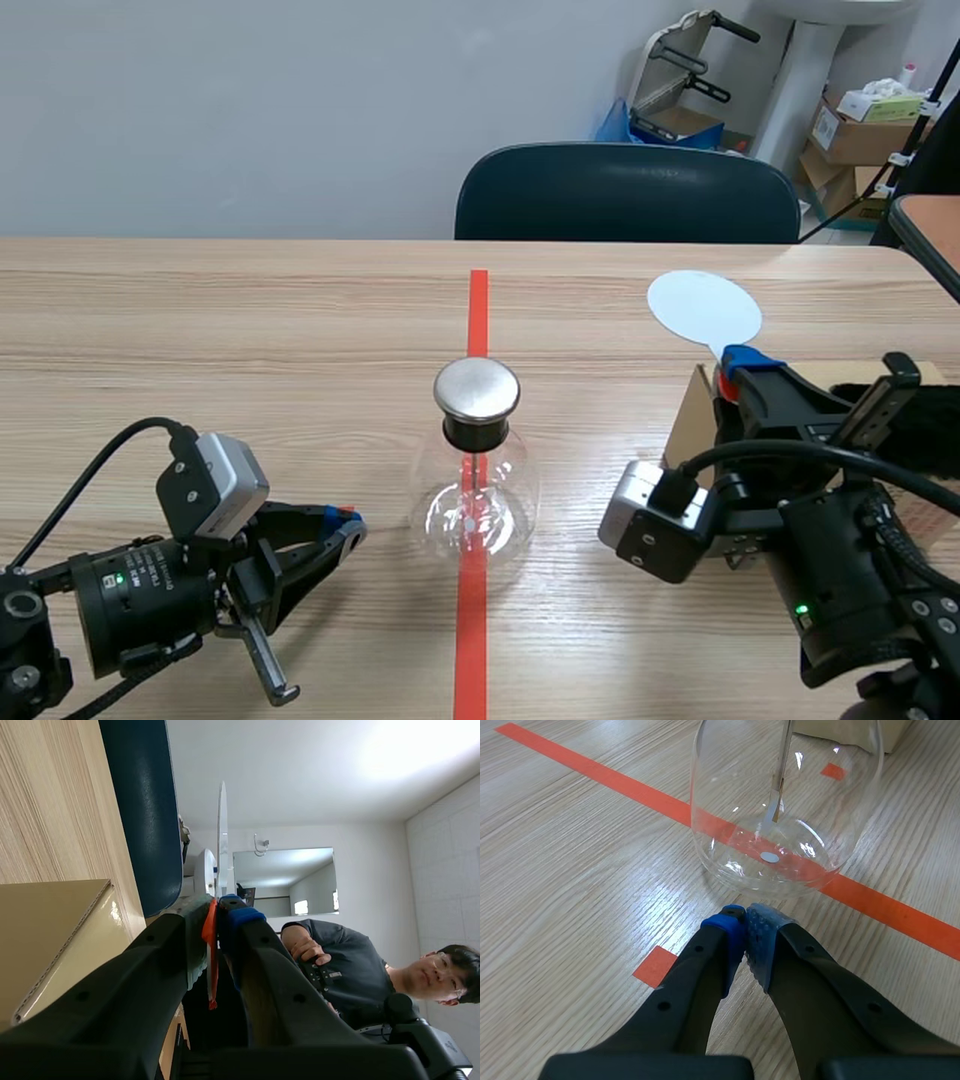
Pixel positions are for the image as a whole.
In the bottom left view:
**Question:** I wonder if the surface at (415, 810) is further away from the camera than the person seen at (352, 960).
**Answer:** yes

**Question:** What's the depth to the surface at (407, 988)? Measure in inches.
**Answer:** Around 38.6 in.

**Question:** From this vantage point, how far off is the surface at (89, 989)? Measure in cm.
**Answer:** Approximately 6.5 cm.

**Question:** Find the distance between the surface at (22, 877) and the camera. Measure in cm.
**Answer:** Looks like 23.9 cm.

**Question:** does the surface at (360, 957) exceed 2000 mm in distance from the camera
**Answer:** no

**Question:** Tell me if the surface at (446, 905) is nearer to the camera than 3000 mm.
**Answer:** yes

